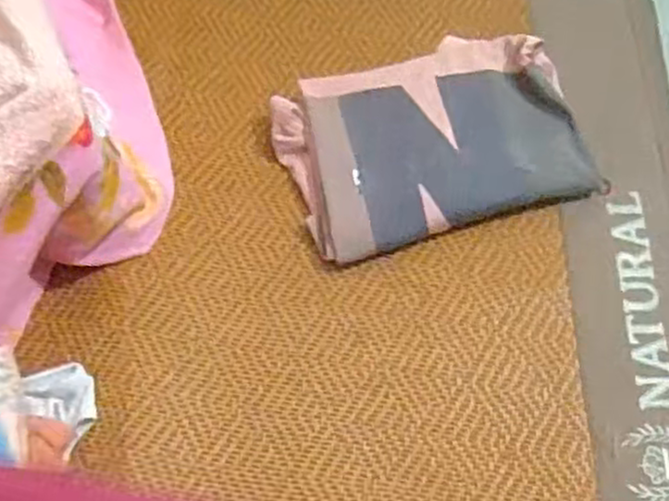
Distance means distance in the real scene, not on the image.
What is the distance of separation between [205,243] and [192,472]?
18.2 cm

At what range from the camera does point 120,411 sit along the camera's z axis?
552mm

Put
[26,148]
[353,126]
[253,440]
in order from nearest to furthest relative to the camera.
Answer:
1. [26,148]
2. [253,440]
3. [353,126]

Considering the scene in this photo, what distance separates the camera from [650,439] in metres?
0.52

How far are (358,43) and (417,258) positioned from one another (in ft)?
0.77

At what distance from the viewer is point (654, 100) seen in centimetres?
66.1

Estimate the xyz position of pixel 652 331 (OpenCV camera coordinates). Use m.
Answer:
(0.250, 0.063, 0.556)

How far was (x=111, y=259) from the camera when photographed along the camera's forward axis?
0.59 metres

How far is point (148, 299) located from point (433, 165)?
0.813 feet

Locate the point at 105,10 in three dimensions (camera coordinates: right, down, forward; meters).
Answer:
(-0.203, -0.217, 0.709)

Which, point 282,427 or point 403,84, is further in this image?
point 403,84

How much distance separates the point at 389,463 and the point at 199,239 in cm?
23.6

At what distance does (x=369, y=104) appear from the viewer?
627mm

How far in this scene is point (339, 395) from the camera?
0.55 metres

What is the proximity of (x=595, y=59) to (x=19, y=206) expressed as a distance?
19.62 inches

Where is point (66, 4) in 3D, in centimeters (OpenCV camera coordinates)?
(-23.3, -21.7, 69.6)

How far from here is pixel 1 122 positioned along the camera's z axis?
47.9 cm

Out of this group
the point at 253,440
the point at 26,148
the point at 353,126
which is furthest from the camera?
the point at 353,126

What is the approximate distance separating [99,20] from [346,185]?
0.29 m

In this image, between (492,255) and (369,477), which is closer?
(369,477)

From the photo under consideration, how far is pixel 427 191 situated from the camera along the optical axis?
1.913 feet

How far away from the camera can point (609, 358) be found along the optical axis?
54.7cm

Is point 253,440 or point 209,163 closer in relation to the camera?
point 253,440
